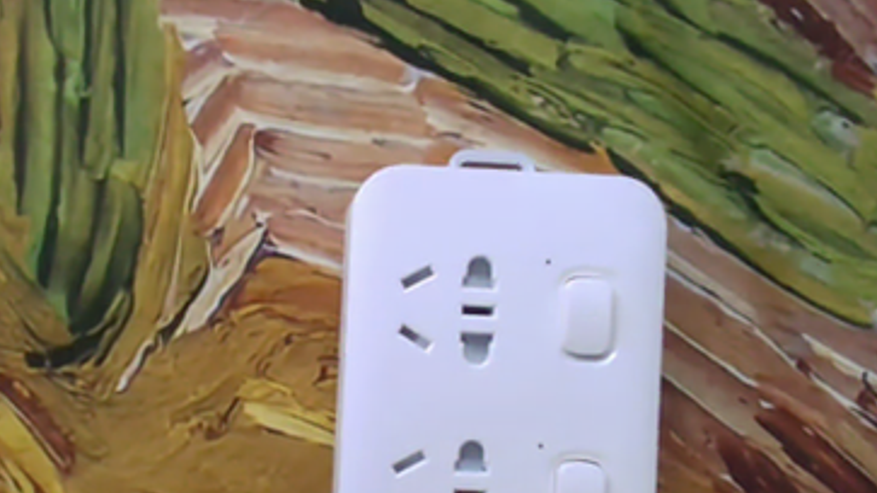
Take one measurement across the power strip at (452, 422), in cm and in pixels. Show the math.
Real size ≈ 7.4 cm
Edges: (339, 418), (655, 431)
Size in pixels = √((655 - 339)² + (431 - 418)²) = 316 px
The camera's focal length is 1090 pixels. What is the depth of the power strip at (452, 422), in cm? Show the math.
Distance = focal length × real size / size in pixels = 1090 × 7.4 / 316 = 25.5 cm
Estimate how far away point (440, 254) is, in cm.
25.3
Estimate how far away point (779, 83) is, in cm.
28.7
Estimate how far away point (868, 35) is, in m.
0.288
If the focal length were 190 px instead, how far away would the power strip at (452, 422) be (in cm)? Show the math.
Distance = focal length × real size / size in pixels = 190 × 7.4 / 316 = 4.4 cm
